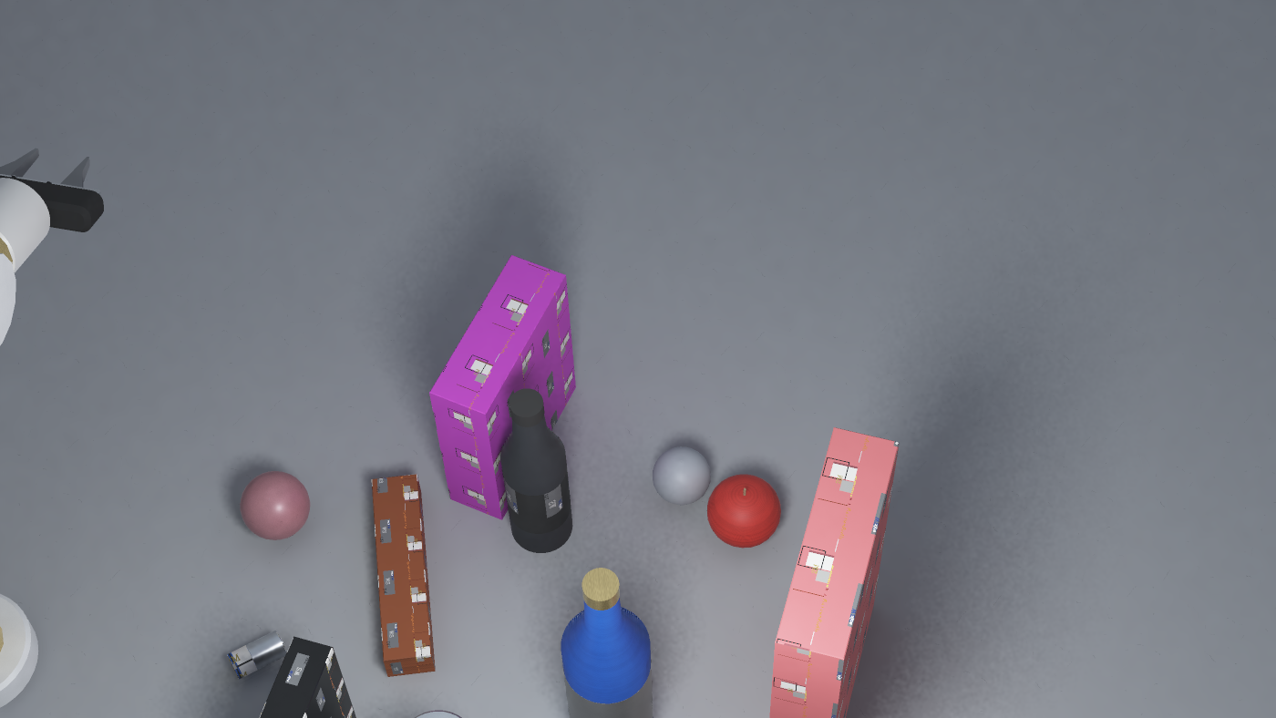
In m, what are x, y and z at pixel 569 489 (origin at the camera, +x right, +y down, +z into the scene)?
(-0.065, 0.124, 2.062)

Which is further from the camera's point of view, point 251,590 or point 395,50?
point 395,50

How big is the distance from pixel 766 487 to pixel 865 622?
0.180m

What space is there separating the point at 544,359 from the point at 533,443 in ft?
0.439

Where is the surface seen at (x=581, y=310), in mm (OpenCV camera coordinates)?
(-59, -50, 2255)

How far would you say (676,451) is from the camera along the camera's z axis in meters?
2.101

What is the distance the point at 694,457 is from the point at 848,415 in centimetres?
18.3

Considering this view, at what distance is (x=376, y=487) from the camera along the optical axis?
2.106 m

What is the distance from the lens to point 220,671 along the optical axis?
204.6 cm

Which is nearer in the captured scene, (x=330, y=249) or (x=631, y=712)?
(x=631, y=712)

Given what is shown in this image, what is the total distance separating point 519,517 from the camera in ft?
6.740

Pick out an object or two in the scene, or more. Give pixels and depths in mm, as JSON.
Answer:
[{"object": "box", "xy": [834, 579], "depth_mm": 1741}, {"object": "bottle", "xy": [606, 655], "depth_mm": 1808}]

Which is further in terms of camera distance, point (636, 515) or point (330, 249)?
point (330, 249)

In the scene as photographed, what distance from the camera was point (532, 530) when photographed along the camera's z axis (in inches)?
81.38

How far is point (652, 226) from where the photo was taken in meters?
2.311

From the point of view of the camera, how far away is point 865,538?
5.773ft

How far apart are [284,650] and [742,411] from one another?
1.672 feet

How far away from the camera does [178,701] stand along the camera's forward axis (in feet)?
6.663
